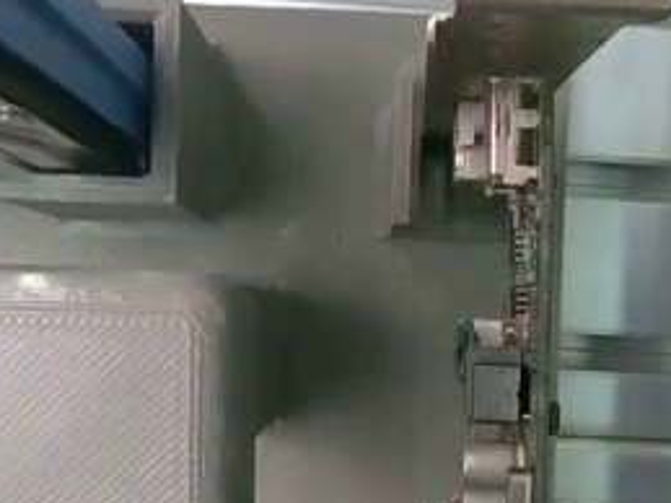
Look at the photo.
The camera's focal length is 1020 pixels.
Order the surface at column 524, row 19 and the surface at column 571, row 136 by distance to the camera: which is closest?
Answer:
the surface at column 524, row 19
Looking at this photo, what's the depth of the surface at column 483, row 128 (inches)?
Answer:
around 5.5 in
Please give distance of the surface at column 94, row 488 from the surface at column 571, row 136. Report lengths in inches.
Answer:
around 6.8 in
